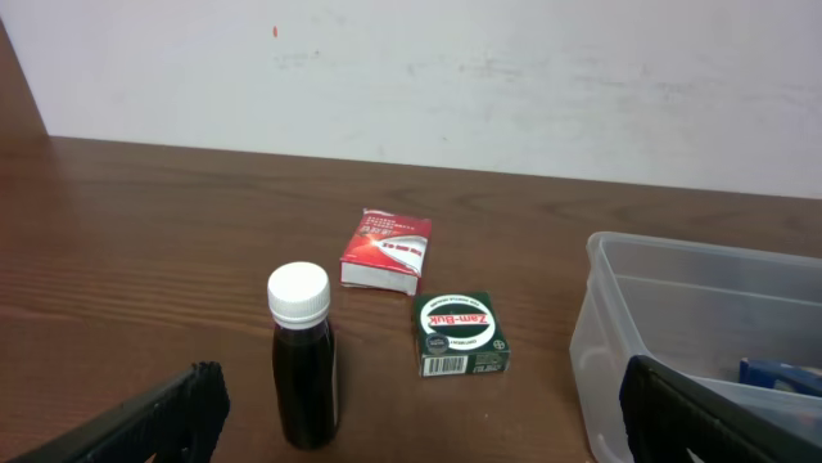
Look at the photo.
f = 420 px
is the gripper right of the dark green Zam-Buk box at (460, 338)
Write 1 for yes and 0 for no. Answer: 0
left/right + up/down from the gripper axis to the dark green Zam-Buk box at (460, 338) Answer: Right: 0.033 m; down: 0.125 m.
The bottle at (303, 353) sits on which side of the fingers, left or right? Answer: Left.
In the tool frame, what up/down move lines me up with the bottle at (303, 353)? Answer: Down: 0.073 m.
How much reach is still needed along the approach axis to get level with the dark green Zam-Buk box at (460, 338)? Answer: 0.162 m.
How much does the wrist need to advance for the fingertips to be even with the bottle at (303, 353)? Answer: 0.089 m.
